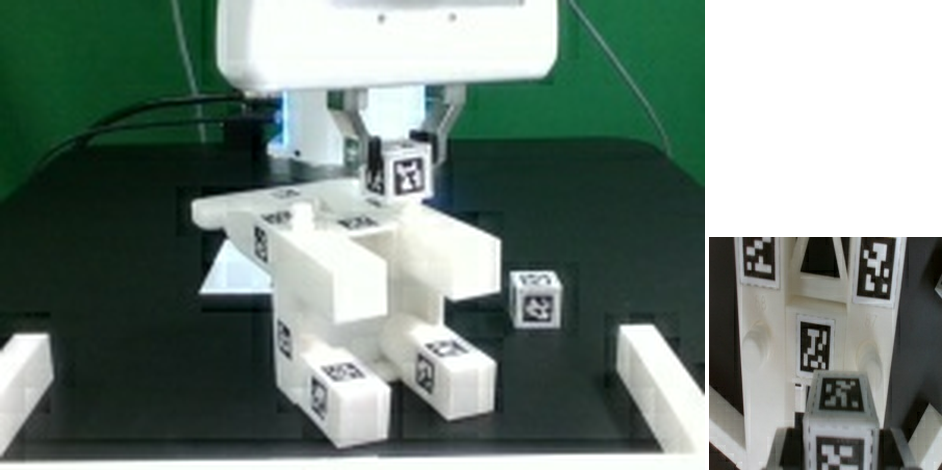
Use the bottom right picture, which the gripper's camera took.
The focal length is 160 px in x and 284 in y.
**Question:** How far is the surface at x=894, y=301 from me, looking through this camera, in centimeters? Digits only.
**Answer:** 9.5

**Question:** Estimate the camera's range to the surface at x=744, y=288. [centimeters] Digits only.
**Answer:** 9.1

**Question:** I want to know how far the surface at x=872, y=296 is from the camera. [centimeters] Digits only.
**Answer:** 9.5

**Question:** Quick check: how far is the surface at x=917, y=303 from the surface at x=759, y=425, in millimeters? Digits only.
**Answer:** 182

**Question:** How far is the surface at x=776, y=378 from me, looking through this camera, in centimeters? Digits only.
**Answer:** 10.3

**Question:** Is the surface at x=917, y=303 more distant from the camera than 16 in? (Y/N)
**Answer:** N.

